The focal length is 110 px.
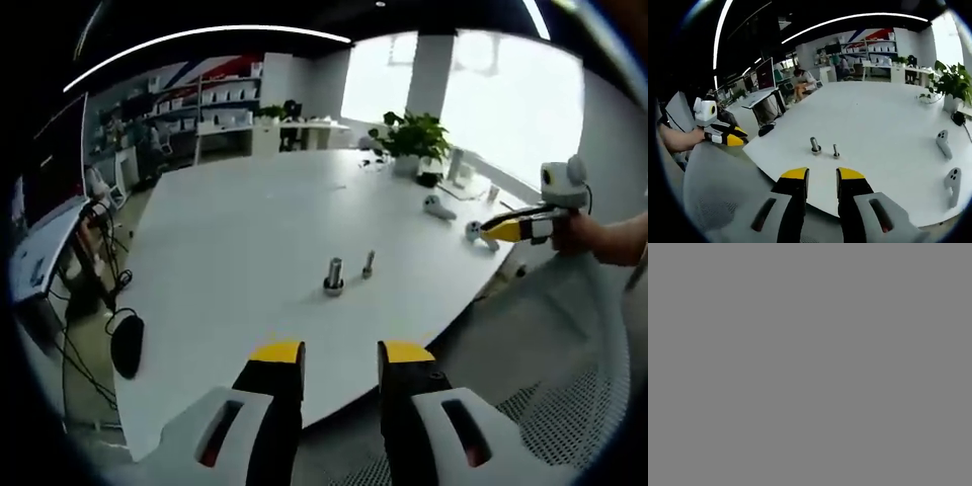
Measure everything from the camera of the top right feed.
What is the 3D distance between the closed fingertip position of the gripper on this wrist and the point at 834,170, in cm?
19.8

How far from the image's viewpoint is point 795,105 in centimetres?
85.6

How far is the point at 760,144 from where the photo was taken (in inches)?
19.71

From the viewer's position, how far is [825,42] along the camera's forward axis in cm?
451.6

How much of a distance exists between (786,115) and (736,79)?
18.980 feet

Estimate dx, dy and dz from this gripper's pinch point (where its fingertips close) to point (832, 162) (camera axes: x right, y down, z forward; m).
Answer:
(0.034, 0.076, 0.199)

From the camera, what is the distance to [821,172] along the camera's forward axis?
0.304 meters

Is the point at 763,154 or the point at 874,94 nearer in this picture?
the point at 763,154

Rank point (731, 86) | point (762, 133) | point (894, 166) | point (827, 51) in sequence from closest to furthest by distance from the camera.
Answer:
1. point (894, 166)
2. point (762, 133)
3. point (827, 51)
4. point (731, 86)

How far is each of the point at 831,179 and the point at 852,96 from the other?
61.5 centimetres

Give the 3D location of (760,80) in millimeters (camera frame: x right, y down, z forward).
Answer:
(-537, -391, 846)

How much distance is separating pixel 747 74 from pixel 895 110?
612.8 centimetres

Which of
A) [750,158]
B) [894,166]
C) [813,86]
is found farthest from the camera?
[813,86]

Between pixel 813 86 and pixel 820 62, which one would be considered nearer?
pixel 813 86

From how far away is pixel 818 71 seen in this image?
2999 millimetres

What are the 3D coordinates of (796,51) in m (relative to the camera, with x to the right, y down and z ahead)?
(-1.174, -3.802, 4.739)

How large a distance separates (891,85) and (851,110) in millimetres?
643

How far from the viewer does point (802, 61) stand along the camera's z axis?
5.127 meters

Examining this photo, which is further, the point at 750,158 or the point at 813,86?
the point at 813,86

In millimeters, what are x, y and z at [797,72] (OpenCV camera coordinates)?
(-476, -1149, 2283)

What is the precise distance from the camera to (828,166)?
318 mm

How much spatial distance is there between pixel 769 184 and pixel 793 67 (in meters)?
5.865

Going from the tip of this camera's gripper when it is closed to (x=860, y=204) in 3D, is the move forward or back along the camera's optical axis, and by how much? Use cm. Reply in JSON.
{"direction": "back", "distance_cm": 8.2}

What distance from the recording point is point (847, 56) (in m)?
4.645

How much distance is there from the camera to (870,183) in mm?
230

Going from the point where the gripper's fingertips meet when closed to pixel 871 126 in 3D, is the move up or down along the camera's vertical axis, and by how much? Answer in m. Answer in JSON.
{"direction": "up", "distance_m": 0.037}

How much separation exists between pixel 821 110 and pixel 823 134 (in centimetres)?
23.5
